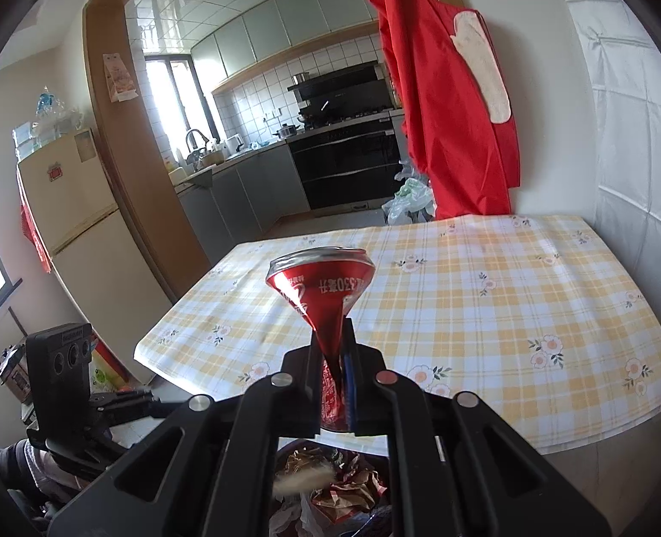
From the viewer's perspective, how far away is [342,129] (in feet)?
6.173

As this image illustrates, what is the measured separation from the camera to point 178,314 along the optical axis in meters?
0.678

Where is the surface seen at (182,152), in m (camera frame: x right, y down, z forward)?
(-1.426, -1.107, 2.058)

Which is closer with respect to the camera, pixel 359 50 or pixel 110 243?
pixel 110 243

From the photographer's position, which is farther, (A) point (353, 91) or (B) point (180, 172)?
(A) point (353, 91)

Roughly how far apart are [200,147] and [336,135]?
4.448ft

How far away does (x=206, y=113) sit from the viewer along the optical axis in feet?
7.714

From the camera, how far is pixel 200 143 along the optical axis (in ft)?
7.217

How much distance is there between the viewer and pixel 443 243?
0.586 meters

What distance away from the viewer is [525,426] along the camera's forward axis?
206mm

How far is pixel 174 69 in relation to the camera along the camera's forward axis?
183.8 cm

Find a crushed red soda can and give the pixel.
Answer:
(326, 290)

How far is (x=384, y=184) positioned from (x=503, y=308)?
1.867m

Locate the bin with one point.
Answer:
(330,503)

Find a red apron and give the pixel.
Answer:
(454, 102)

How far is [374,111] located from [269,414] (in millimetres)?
2474

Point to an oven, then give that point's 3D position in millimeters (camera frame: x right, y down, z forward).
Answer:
(351, 166), at (176, -845, 2058)

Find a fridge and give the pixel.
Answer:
[74,230]

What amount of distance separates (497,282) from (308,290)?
0.455 metres

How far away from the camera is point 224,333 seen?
1.769 ft

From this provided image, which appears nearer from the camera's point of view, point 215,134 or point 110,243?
point 110,243

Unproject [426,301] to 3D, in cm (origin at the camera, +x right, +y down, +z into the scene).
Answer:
(17.4, 5.9, 45.0)
